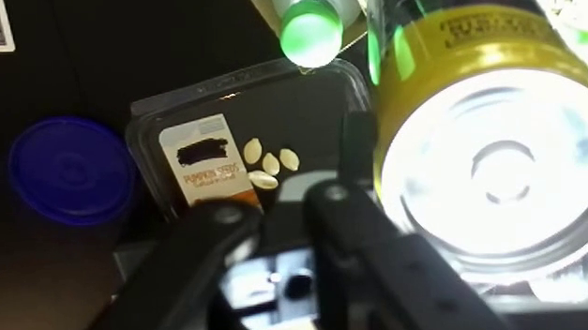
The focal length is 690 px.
What's the actual width across the blue lid at pixel [71, 172] (inches)? No need to be exact. Answer: 4
I'm trying to tell which is farther from the camera, the can at pixel [501, 153] or the blue lid at pixel [71, 172]. Answer: blue lid
